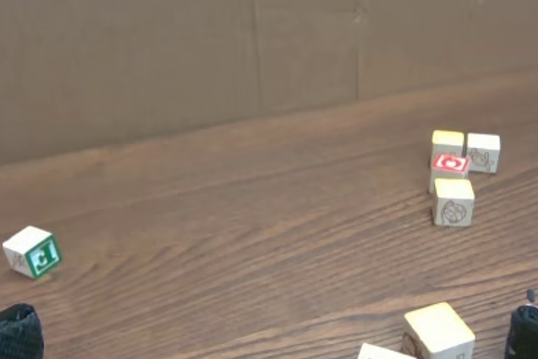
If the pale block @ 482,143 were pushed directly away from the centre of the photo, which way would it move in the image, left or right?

right

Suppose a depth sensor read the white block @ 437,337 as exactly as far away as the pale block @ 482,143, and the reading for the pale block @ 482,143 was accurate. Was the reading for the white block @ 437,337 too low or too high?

too high

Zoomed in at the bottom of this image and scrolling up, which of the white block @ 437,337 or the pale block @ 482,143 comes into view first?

the white block

